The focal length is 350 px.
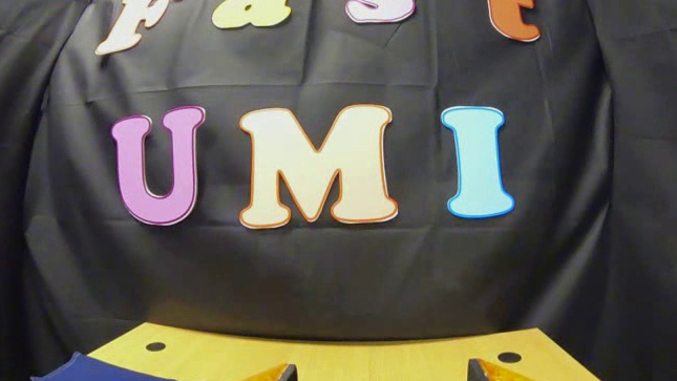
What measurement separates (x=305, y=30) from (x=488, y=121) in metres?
0.48

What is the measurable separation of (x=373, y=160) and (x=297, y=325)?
1.427ft

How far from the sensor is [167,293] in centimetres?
68.5

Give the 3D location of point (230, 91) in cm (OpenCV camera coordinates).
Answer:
(-24.3, -24.8, 68.6)

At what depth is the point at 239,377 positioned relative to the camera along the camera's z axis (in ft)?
1.67

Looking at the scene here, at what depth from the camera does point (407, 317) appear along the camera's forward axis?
0.66 metres

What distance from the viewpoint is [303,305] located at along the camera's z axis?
2.207ft

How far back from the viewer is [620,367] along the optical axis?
19.76 inches

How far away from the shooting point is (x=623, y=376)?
479mm

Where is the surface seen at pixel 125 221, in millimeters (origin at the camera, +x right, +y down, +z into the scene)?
(-512, 70, 675)

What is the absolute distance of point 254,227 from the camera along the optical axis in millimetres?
669

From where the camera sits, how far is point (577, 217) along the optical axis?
654 mm

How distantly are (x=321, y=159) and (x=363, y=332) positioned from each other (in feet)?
1.40

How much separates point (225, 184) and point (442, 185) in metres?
0.45

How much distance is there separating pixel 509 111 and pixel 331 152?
42.0 cm

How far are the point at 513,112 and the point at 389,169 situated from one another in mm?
335

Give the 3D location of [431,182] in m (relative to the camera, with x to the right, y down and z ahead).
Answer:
(0.191, -0.021, 0.668)

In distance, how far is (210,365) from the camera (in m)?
0.54
